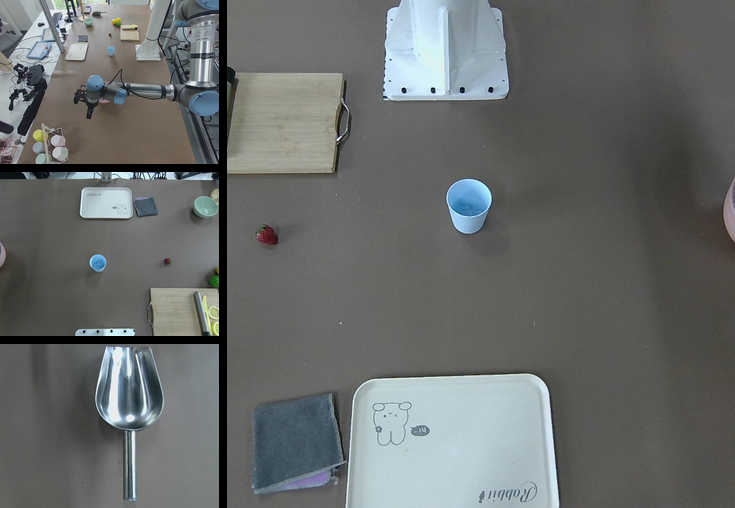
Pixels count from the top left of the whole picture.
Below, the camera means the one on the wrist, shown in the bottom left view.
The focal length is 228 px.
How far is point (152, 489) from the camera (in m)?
0.356
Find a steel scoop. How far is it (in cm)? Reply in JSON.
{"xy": [130, 409], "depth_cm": 34.1}
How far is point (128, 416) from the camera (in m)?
0.339
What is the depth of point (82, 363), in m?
0.374
